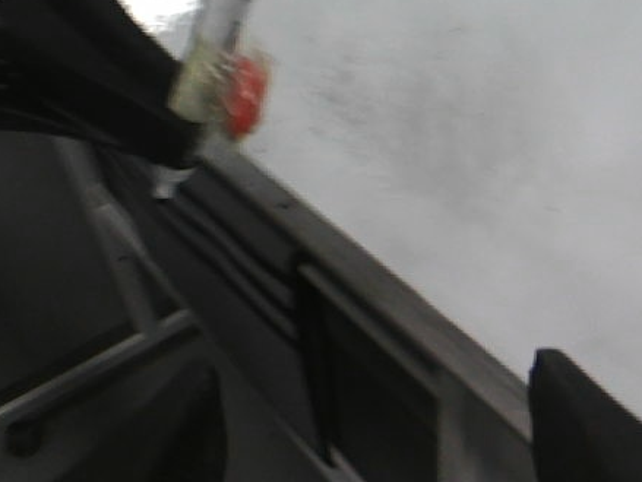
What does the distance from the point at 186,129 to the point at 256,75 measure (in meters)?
0.032

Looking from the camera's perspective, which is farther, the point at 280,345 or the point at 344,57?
the point at 280,345

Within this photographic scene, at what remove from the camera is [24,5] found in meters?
0.242

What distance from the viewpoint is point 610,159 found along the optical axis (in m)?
0.279

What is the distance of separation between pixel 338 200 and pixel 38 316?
0.964 m

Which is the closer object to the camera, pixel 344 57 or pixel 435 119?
pixel 435 119

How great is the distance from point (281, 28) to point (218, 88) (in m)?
0.198

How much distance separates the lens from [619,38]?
0.281 meters

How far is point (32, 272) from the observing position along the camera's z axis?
1.162m

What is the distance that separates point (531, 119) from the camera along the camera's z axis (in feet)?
1.005

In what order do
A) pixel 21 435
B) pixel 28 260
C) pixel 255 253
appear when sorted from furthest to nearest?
pixel 21 435, pixel 28 260, pixel 255 253

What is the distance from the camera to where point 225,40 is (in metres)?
0.235

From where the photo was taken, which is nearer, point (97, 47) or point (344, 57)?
point (97, 47)

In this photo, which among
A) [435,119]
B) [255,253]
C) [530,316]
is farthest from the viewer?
[255,253]

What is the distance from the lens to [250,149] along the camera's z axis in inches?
17.19

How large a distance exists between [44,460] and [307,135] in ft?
3.505

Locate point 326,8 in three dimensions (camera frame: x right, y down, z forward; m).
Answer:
(0.003, -0.132, 0.402)

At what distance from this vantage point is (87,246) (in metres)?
1.190

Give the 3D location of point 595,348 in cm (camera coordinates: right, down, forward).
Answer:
(10.8, 4.2, 27.8)

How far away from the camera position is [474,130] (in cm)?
32.7

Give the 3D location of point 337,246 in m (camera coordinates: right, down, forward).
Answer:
(0.008, 0.003, 0.376)

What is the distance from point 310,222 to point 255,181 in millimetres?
53

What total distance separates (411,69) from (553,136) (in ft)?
0.293
